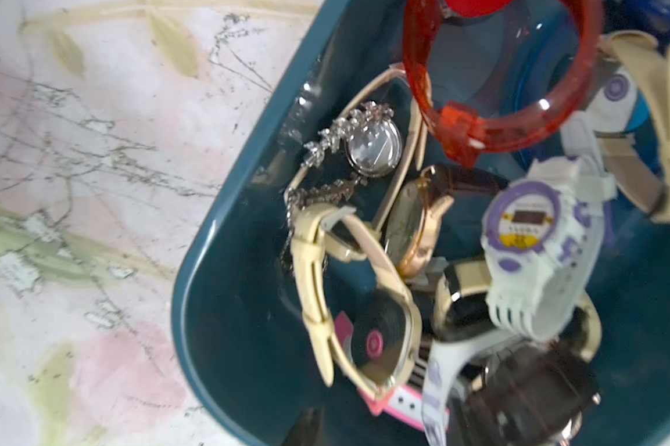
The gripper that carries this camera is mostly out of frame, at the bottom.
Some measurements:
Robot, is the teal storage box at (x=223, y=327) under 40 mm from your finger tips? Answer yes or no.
No
